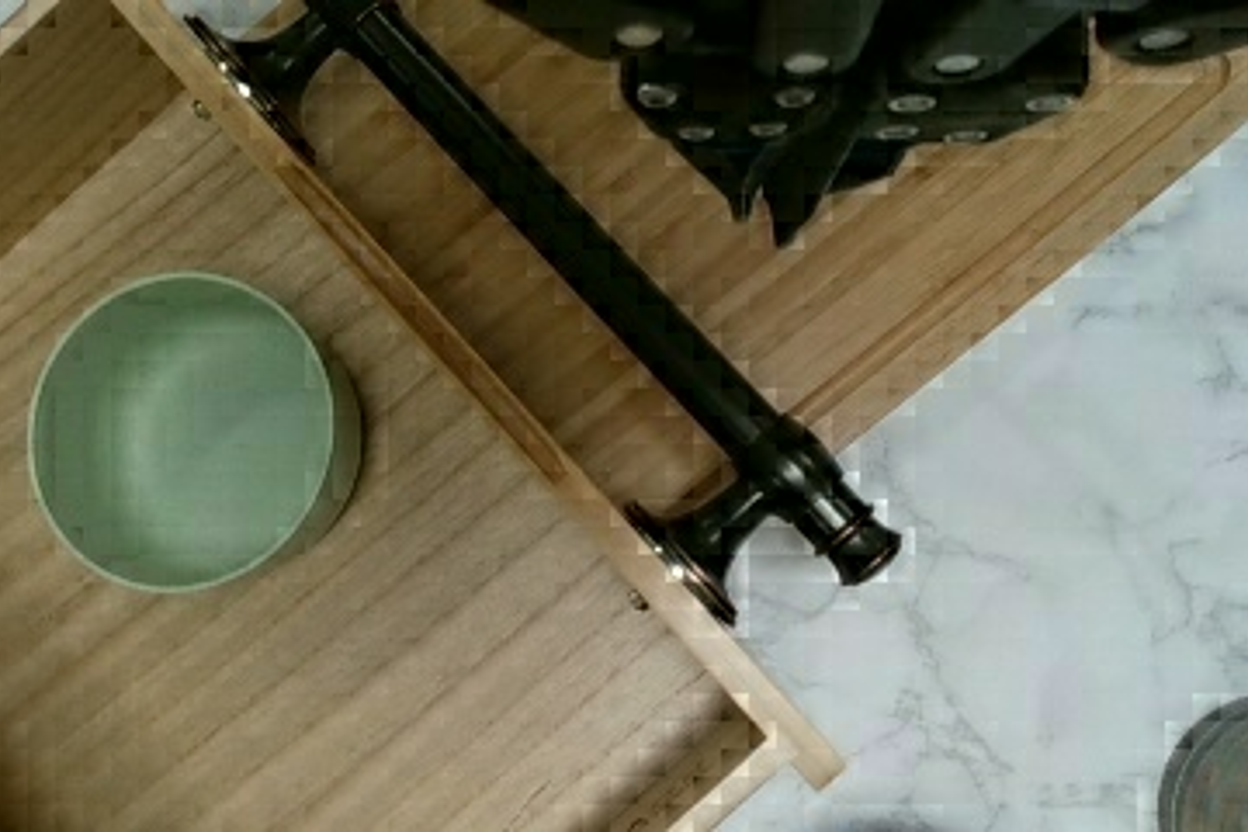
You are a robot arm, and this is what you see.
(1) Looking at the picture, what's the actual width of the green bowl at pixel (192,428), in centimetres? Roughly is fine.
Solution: 11 centimetres.
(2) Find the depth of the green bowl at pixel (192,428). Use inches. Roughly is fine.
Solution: 17 inches.
